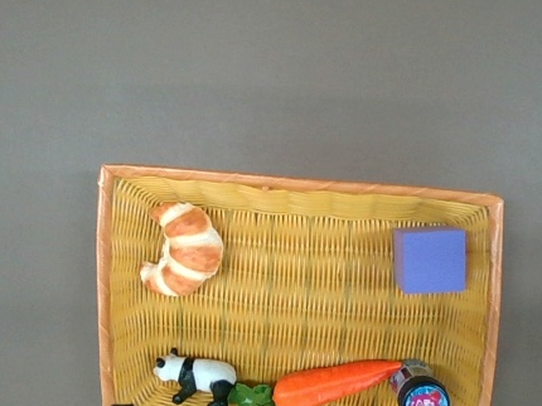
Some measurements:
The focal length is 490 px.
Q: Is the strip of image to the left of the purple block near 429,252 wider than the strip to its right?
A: yes
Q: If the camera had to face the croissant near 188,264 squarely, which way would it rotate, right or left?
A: left
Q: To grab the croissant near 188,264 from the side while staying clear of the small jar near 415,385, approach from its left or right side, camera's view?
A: left
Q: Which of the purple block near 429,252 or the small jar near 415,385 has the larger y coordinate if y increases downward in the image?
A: the small jar
